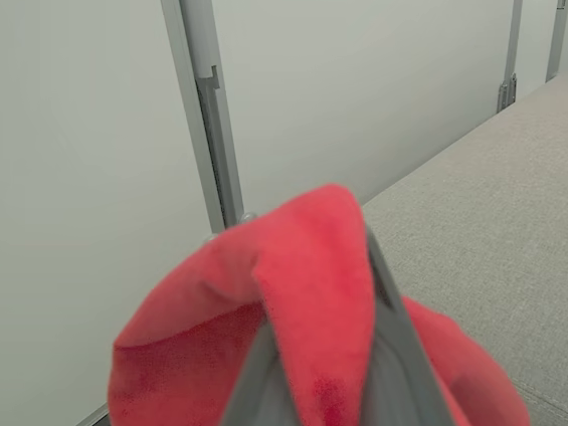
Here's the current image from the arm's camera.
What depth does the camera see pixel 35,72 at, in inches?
Roughly 22.2 in
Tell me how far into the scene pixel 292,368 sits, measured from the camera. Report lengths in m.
Roughly 0.068 m
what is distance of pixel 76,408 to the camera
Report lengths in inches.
Roughly 28.9 in
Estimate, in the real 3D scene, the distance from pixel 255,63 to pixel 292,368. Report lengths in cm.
Roughly 75.2 cm
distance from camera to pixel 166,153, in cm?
Roughly 71.3 cm
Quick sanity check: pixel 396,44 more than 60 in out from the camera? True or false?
False
